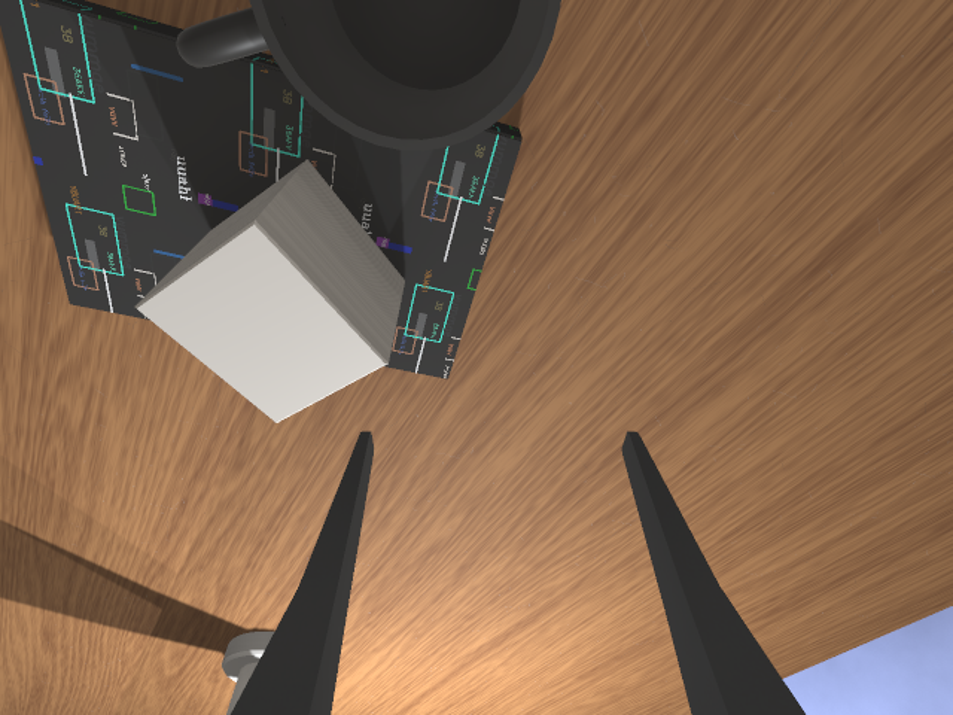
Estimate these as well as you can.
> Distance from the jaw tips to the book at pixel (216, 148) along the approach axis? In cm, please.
10.9cm.
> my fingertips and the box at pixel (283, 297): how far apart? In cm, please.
8.6cm.
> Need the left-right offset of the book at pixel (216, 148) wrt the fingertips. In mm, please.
109mm left.
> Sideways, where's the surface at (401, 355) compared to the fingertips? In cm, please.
4.5cm left.
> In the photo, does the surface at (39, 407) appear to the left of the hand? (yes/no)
Yes.
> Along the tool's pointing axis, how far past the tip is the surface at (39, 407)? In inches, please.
4.6in.
